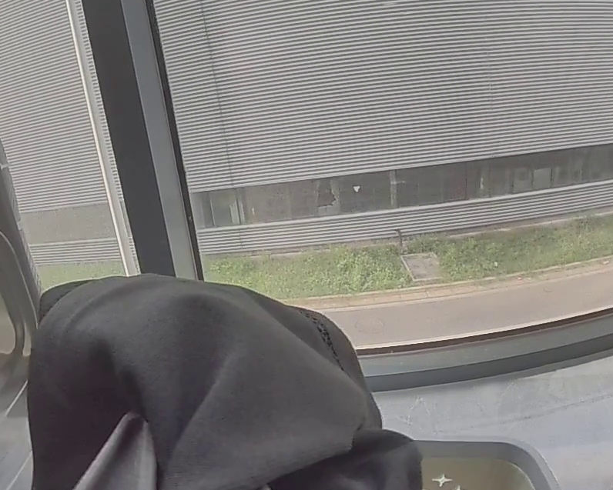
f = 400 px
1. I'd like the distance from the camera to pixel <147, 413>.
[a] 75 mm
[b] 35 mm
a
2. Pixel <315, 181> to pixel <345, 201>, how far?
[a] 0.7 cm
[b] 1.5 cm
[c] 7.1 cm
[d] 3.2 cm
c
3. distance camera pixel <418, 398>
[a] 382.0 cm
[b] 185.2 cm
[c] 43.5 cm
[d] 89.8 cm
d
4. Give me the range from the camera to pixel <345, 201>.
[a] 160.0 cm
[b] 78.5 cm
b
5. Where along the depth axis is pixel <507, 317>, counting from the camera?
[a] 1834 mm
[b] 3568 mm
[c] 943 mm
c
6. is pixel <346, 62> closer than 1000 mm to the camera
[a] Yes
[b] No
a
